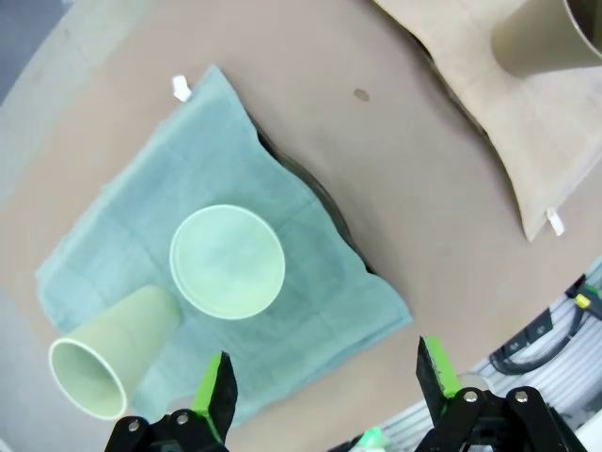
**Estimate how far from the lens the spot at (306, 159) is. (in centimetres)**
34.7 cm

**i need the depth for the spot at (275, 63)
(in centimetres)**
32.5 cm

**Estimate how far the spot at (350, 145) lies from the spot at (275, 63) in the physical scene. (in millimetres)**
116 mm

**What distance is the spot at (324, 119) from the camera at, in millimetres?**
335 mm

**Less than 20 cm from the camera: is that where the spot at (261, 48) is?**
no

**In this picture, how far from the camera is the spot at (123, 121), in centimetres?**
34.9 cm

